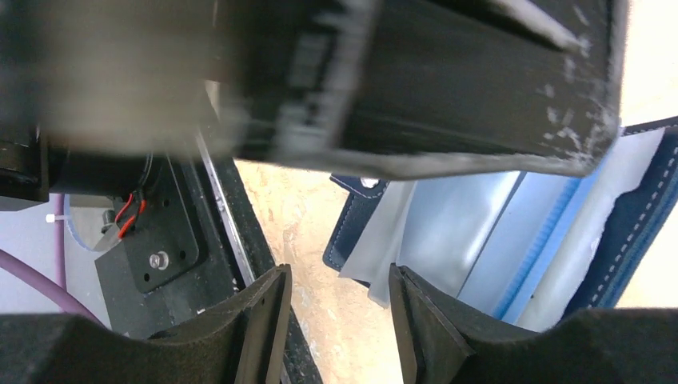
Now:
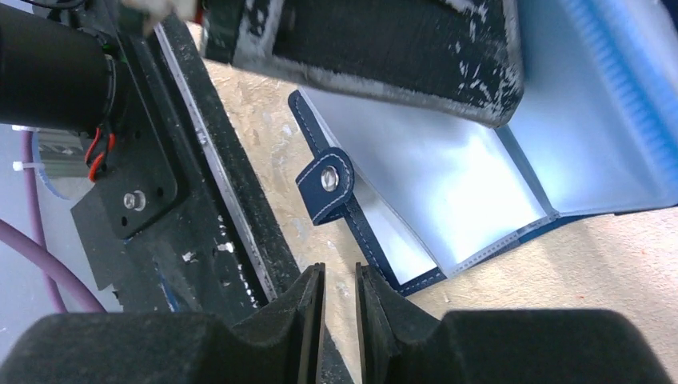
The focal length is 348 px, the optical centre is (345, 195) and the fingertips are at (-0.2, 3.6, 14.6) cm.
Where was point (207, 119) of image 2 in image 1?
[226, 189]
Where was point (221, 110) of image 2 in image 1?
[240, 184]
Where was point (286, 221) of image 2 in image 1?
[293, 288]
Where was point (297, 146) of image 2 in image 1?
[305, 226]
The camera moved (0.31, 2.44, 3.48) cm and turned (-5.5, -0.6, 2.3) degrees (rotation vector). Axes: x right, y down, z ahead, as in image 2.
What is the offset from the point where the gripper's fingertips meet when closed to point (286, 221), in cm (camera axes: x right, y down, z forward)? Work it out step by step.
In image 1: (293, 288)
Lens distortion: small
Corrected for the turn = (293, 288) rotated by (5.5, 0.6, -2.3) degrees = (301, 255)
Parallax in y = 255 - 221 = 34 px
Pixels from centre = 255 - 195 = 60 px
Depth = (focal length × move down - pixels from centre × move ahead) / parallax = (348 × 2.44 - 60 × 3.48) / 34 = (849.12 - 208.8) / 34 = 640.32 / 34 = 18.8 cm
Right of the camera = (x - centre x) × depth / focal length = (286 - 345) × 18.8 / 348 = -3.2 cm
Down from the camera = (y - centre y) × depth / focal length = (221 - 195) × 18.8 / 348 = 1.4 cm
From the fingertips = (right, down, depth) - fingertips = (-3.2, 1.4, 18.8) - (-0.2, 3.6, 14.6) = (-3.0, -2.2, 4.2) cm
Between the fingers? no
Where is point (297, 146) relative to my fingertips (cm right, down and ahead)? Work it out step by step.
In image 1: (305, 226)
Lens distortion: small
Corrected for the turn = (305, 226) rotated by (5.5, 0.6, -2.3) degrees = (309, 194)
Parallax in y = 194 - 146 = 48 px
Pixels from centre = 194 - 195 = -1 px
Depth = (focal length × move down - pixels from centre × move ahead) / parallax = (348 × 2.44 - (-1) × 3.48) / 48 = (849.12 - (-3.48)) / 48 = 852.6 / 48 = 17.8 cm
Right of the camera = (x - centre x) × depth / focal length = (297 - 345) × 17.8 / 348 = -2.5 cm
Down from the camera = (y - centre y) × depth / focal length = (146 - 195) × 17.8 / 348 = -2.5 cm
From the fingertips = (right, down, depth) - fingertips = (-2.5, -2.5, 17.8) - (-0.2, 3.6, 14.6) = (-2.3, -6.1, 3.2) cm
Between the fingers? no
